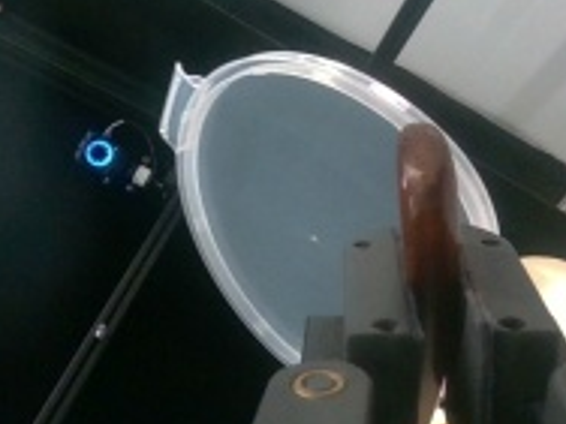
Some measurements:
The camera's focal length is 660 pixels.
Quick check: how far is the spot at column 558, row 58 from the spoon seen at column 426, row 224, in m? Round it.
Roughly 1.81 meters in a straight line.
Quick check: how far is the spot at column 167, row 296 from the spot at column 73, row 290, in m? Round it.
Roughly 0.17 meters in a straight line.
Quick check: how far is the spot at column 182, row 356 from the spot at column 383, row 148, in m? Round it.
Roughly 1.15 meters in a straight line.
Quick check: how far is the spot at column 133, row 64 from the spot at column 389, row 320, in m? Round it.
Roughly 1.55 meters in a straight line.
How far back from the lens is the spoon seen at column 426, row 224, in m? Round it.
That's 0.09 meters.
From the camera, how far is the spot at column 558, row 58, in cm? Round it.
The spot at column 558, row 58 sits about 170 centimeters away.
